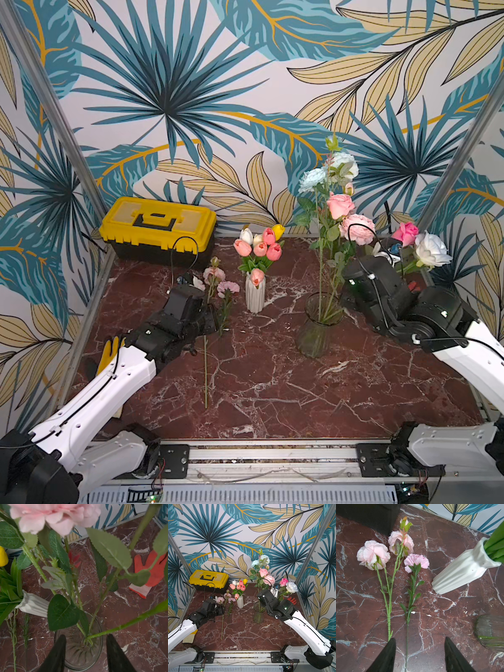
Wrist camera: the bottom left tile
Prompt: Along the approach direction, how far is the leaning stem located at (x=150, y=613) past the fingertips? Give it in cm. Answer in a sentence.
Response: Counting only the direction the gripper points, the leaning stem located at (x=150, y=613) is ahead of the jaw tips by 1.4cm.

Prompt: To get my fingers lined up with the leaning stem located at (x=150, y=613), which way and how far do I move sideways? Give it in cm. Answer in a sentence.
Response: Seen from the wrist camera, the leaning stem located at (x=150, y=613) is offset from the fingertips by 6.0cm right.

